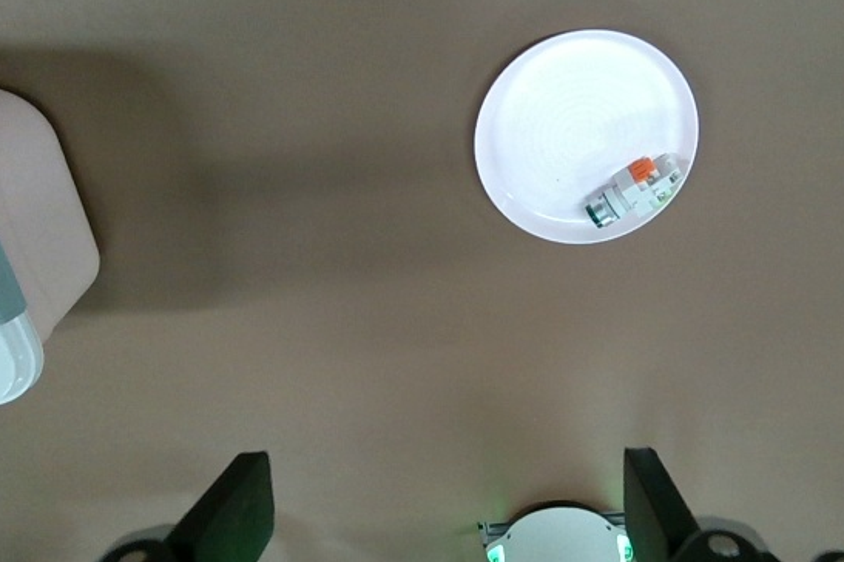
tool tip to the plate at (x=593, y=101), distance please
[A] 108 mm
[B] 204 mm
[C] 724 mm
[D] 385 mm
[D]
